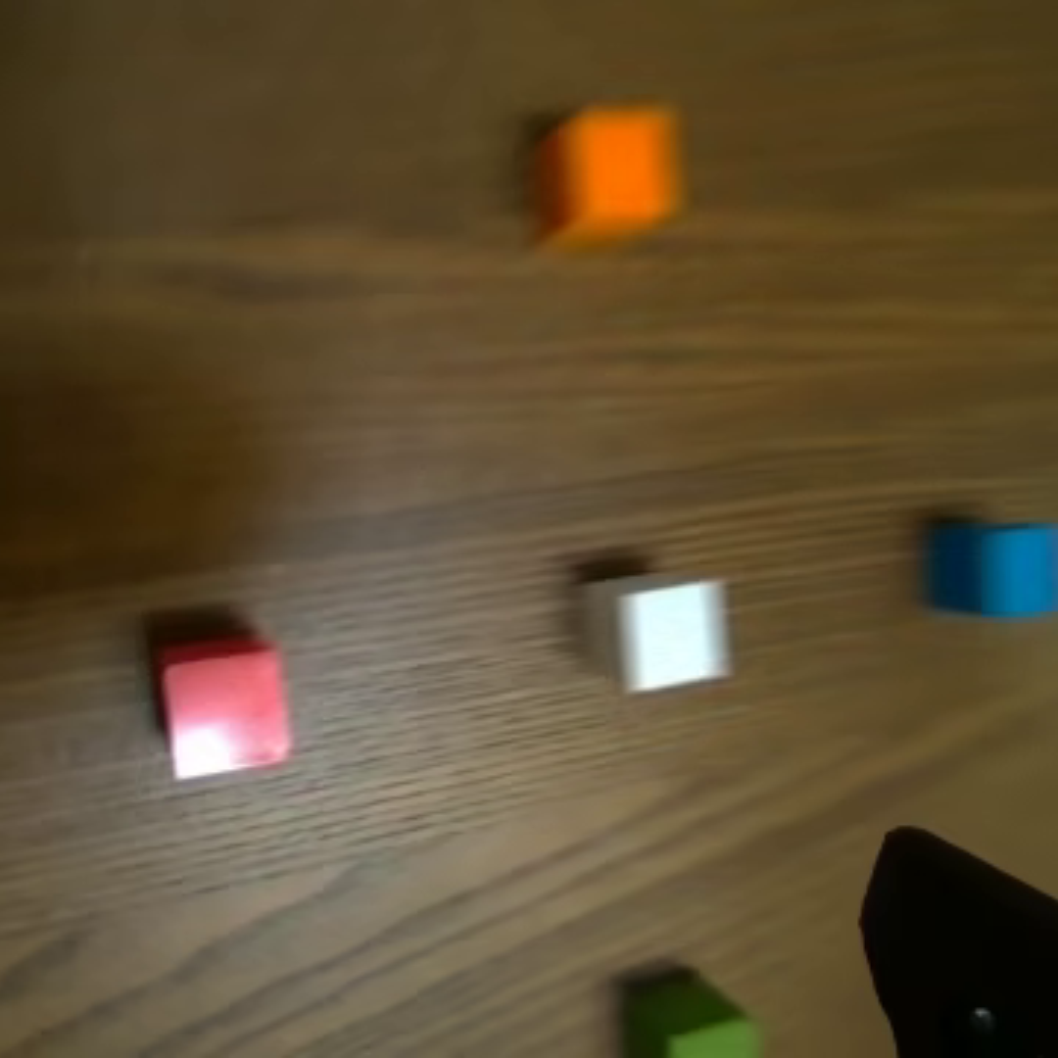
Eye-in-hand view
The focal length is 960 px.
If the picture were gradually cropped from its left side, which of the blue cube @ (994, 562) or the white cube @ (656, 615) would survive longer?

the blue cube

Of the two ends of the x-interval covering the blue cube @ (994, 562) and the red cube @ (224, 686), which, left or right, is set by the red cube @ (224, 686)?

left

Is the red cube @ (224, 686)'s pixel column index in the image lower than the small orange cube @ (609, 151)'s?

yes

